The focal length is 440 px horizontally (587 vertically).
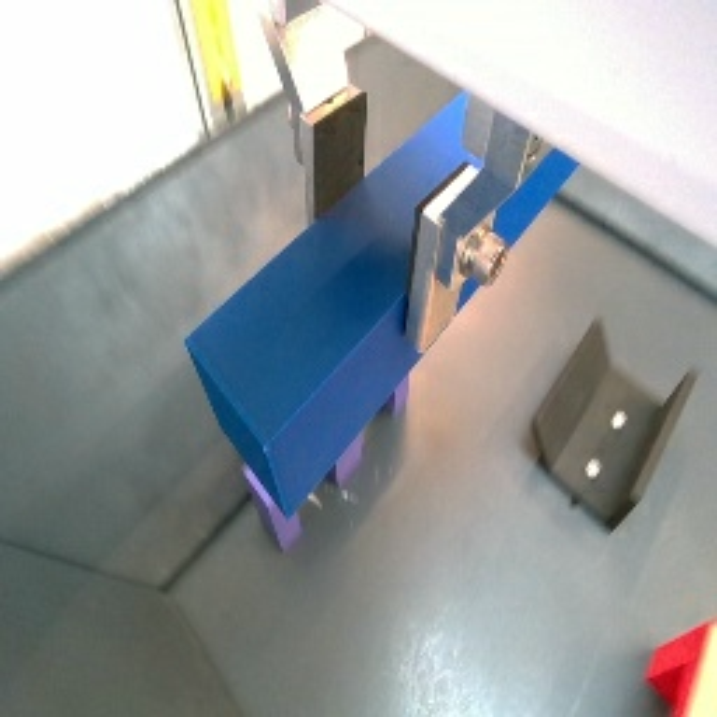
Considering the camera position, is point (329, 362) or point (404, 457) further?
point (404, 457)

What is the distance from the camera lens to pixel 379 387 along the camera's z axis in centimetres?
16.5

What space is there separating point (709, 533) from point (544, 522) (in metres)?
0.133

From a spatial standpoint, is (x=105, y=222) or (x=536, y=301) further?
(x=536, y=301)

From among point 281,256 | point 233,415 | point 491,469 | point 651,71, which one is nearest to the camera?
point 651,71

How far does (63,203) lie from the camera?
0.425 m

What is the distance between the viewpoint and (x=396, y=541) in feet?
1.182

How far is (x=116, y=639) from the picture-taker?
28.6 centimetres

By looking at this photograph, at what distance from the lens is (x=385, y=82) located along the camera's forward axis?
565 mm

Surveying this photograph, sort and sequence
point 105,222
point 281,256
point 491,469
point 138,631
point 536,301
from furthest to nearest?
point 536,301, point 491,469, point 105,222, point 138,631, point 281,256

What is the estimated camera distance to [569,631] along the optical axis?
0.325 m

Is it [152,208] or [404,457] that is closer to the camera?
[152,208]

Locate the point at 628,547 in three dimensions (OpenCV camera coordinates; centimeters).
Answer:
(22.7, 11.4, 35.3)

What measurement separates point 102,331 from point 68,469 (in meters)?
0.077

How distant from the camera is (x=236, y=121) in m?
0.395

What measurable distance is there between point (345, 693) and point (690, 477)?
0.324m

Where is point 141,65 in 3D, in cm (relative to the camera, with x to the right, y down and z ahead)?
(-19.9, -21.1, 41.4)

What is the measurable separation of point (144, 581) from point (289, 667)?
123mm

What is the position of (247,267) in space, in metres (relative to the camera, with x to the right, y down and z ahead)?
(-0.088, -0.061, 0.378)

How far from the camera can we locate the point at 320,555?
357 mm

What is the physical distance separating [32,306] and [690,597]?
1.690ft

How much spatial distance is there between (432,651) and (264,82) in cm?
48.7

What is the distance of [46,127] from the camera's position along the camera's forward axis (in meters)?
0.390
